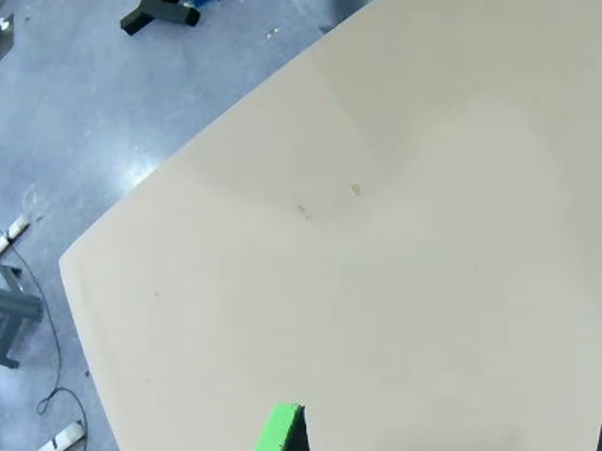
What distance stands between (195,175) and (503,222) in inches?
13.38

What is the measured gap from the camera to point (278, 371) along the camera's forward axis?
49.6cm

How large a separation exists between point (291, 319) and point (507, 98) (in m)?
0.290

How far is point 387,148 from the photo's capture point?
51.5 cm

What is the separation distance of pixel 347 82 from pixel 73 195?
177.5 centimetres

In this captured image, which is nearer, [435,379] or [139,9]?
[435,379]

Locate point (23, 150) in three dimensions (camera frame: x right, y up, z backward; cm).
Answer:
(-131.1, 35.4, -232.7)

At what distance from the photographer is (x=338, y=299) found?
49.1cm

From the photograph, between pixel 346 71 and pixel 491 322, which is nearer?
pixel 491 322

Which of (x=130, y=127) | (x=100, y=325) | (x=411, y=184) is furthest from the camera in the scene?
(x=130, y=127)

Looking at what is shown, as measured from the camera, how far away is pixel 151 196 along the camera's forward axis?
0.630 meters

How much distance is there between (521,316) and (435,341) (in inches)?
2.98

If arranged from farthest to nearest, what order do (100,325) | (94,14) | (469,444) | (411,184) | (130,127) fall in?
(94,14) → (130,127) → (100,325) → (411,184) → (469,444)

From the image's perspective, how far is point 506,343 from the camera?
415 millimetres

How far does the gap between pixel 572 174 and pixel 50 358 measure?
192.5 cm

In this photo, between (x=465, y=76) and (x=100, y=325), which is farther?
(x=100, y=325)

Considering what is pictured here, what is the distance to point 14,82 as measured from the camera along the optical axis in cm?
258.0

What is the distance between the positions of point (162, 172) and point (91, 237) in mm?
129

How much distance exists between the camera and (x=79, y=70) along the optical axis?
2.309 m

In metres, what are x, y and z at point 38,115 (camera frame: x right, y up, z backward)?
(-1.251, 0.518, -2.350)

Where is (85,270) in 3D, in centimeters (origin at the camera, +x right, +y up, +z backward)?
(-27.1, -5.5, -64.7)

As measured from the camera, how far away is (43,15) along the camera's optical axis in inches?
105.54

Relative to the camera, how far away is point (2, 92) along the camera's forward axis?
2.611 metres
